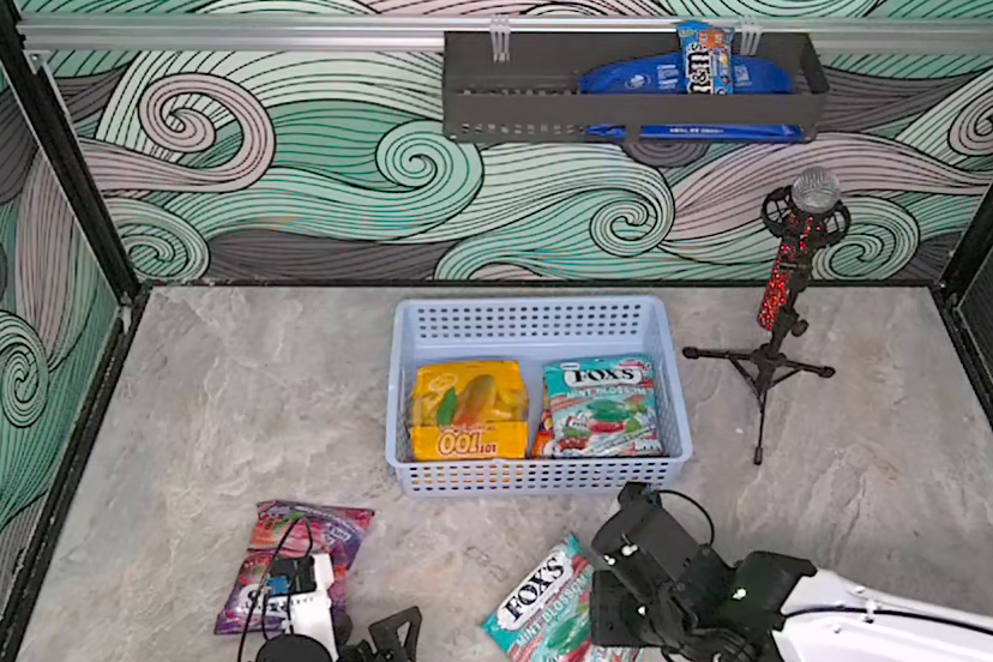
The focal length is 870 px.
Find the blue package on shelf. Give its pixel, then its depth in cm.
(752, 74), 94.5 cm
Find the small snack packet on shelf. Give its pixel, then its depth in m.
(708, 47), 0.925 m
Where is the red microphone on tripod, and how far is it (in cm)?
(811, 214), 96.0 cm
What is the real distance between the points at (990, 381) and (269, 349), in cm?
98.1
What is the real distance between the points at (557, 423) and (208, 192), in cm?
56.0
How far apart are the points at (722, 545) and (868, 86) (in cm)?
57.8
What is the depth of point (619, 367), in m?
1.090
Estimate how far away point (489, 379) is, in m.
1.048
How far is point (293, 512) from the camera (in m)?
0.974
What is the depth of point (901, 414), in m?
1.097
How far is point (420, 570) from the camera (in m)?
0.961
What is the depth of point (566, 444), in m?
1.011
